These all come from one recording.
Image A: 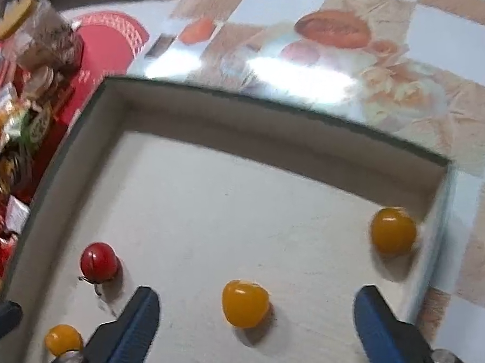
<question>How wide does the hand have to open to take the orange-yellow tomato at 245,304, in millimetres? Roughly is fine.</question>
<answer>22mm</answer>
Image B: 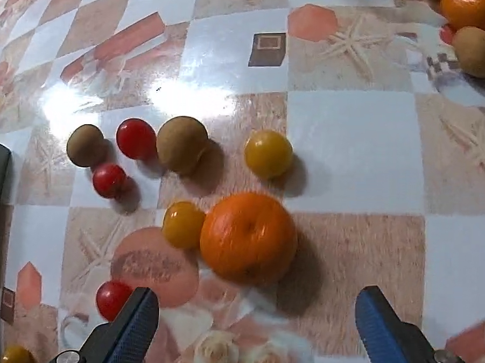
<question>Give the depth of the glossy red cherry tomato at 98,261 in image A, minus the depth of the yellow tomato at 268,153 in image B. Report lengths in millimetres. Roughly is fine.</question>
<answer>22mm</answer>
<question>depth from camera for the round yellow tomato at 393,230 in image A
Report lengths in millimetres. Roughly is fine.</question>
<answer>132mm</answer>
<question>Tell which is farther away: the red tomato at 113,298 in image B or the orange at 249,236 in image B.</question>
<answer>The red tomato</answer>
